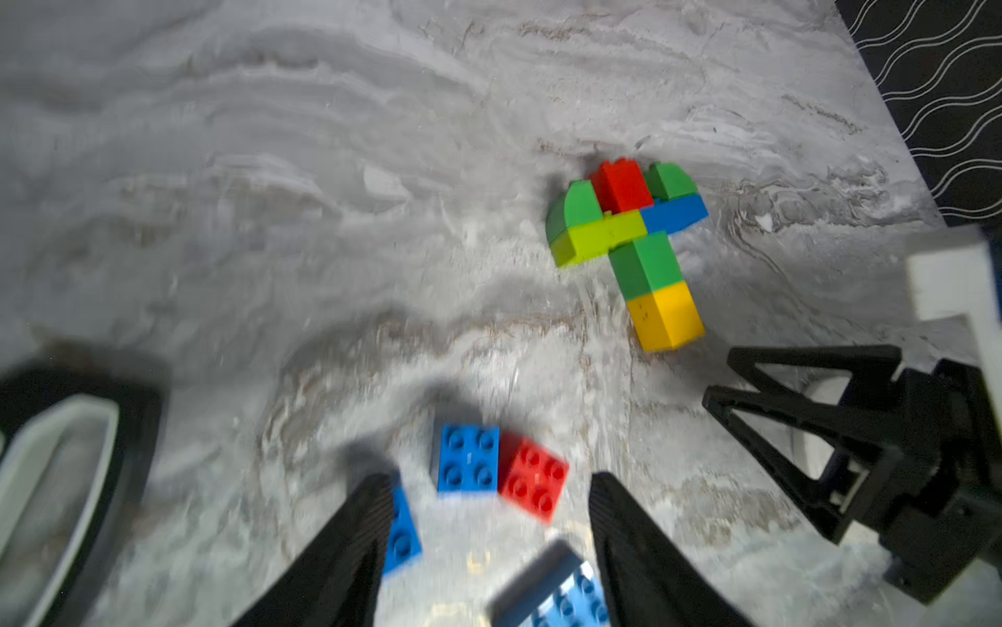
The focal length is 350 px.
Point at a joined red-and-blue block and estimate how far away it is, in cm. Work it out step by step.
Location: (467, 453)
Endpoints: (438, 458), (498, 461)
Apparent span = sqrt((498 - 438)^2 + (461 - 458)^2) = 60 px
Actual span ≈ 3.2 cm
Distance = focal length * actual span / apparent span = 350 * 3.2 / 60 = 18.7 cm
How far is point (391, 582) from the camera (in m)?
0.195
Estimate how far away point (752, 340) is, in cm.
30.6
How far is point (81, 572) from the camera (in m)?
0.151
